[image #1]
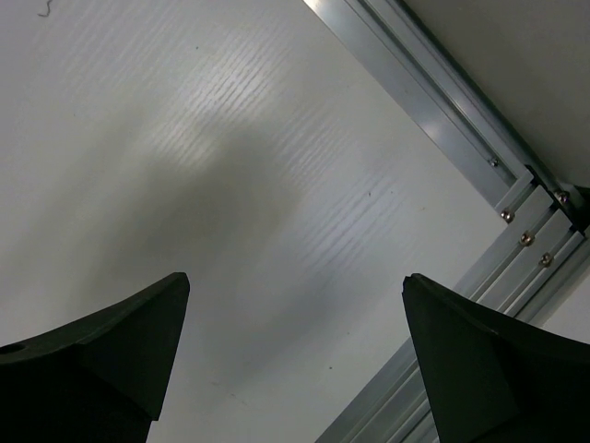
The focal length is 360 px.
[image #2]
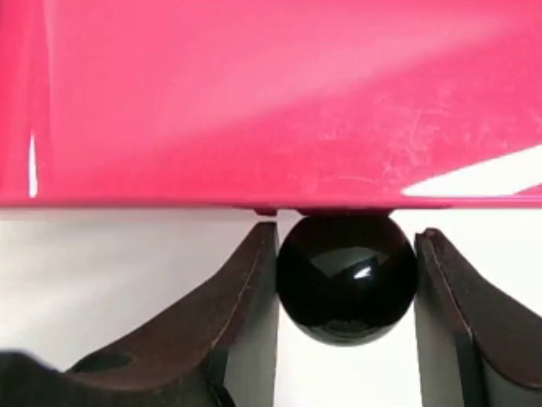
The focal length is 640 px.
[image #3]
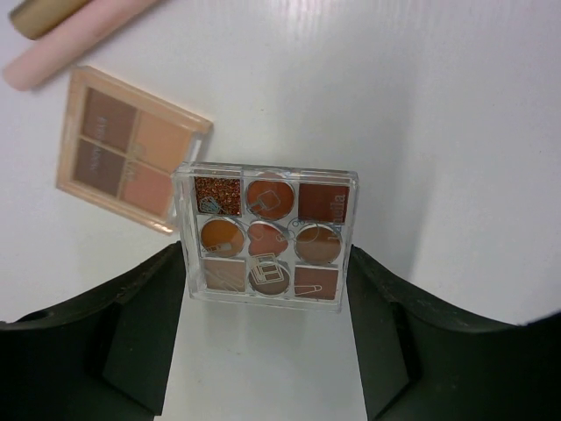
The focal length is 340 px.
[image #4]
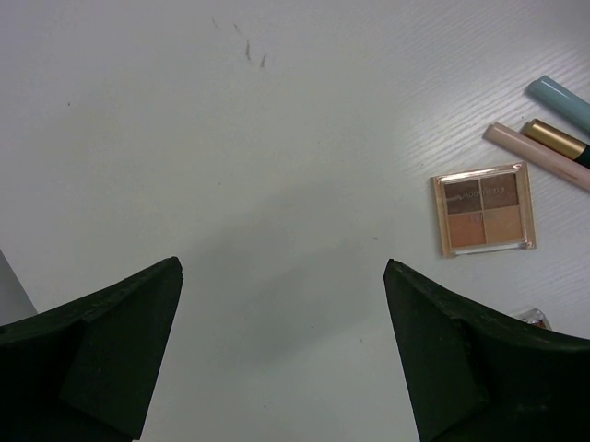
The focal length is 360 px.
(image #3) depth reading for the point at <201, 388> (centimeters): 25.9
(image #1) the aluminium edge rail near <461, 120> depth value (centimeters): 23.9
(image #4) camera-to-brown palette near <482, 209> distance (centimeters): 28.2
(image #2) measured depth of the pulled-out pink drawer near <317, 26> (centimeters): 16.0
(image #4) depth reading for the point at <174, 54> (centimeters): 32.7
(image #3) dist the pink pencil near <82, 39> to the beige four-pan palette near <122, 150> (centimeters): 5.2
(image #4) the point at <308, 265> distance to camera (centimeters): 32.4
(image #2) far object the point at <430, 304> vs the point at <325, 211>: point at <325, 211>
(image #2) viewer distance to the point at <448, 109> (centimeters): 15.8
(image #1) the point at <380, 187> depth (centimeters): 23.0
